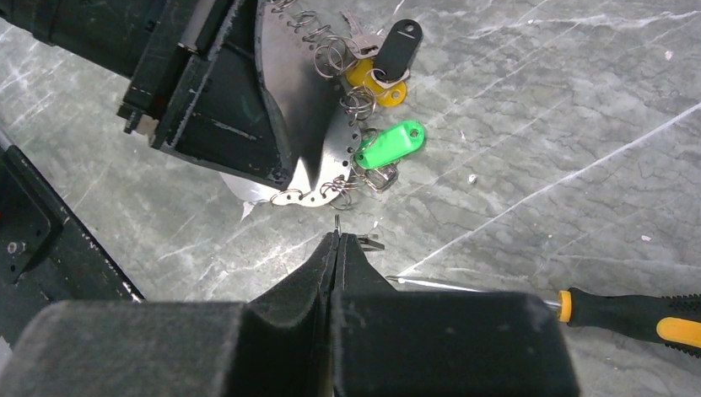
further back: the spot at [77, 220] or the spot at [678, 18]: The spot at [77, 220]
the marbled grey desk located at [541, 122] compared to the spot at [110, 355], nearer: The spot at [110, 355]
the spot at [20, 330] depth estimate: 32cm
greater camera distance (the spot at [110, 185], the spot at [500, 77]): The spot at [110, 185]
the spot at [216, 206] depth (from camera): 28cm
